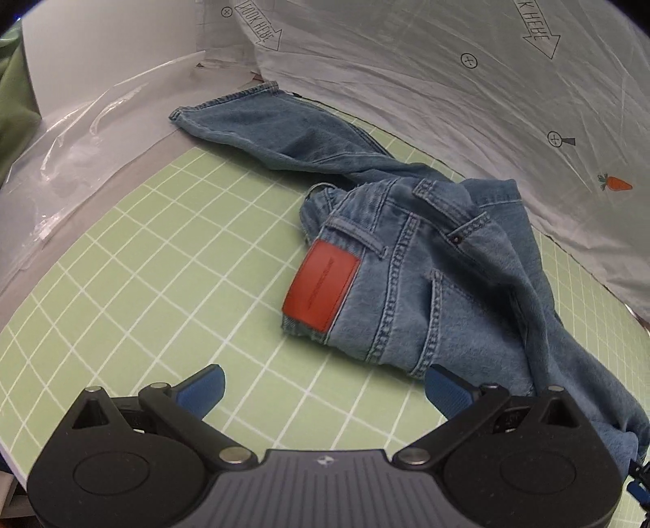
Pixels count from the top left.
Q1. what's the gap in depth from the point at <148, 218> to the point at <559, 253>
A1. about 0.136 metres

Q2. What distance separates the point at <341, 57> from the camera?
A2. about 0.422 metres

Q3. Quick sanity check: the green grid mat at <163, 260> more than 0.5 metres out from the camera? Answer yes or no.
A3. no

